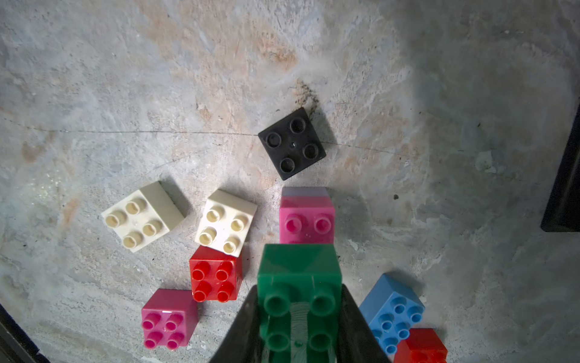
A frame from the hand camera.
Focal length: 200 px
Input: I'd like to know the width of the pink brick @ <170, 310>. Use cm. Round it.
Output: 4
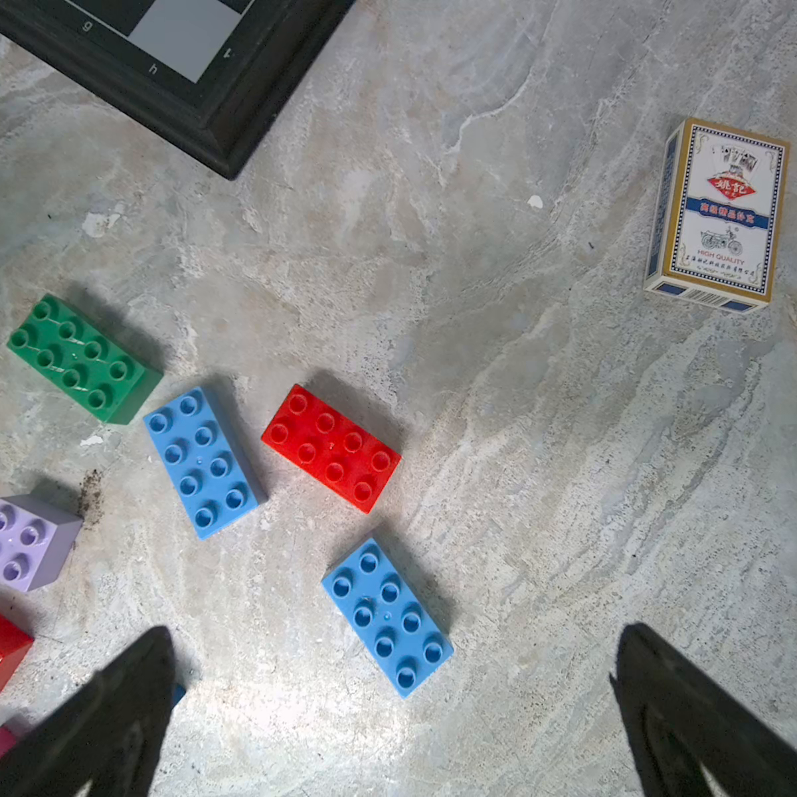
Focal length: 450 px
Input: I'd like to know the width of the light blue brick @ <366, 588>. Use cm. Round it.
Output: 3
